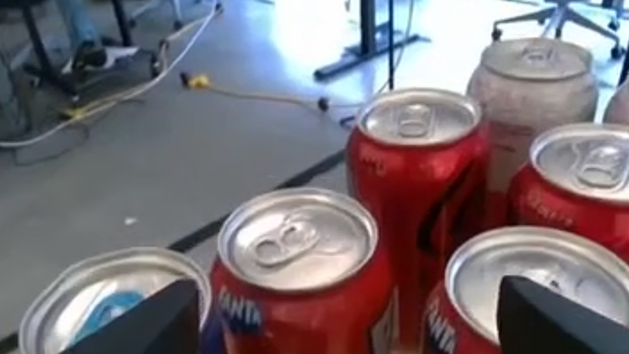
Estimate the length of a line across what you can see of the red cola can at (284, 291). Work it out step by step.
Real size ≈ 5.6 cm
Edges: (220, 308), (388, 266)
Apparent size = sqrt((388 - 220)^2 + (308 - 266)^2) = 173 px
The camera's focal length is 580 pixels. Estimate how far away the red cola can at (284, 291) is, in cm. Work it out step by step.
Distance = focal length * real size / apparent size = 580 * 5.6 / 173 = 18.8 cm
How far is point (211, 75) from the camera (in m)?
3.299
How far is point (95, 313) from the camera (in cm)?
16.7
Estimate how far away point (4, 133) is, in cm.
288.4
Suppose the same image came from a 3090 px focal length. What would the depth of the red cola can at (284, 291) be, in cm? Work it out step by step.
Distance = focal length * real size / apparent size = 3090 * 5.6 / 173 = 100.0 cm
